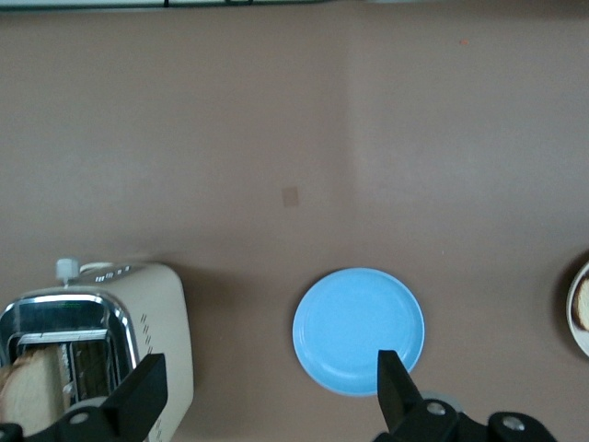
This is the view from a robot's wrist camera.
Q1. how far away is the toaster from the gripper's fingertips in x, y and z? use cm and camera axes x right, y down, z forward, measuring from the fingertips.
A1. (-18.4, 3.2, 21.5)

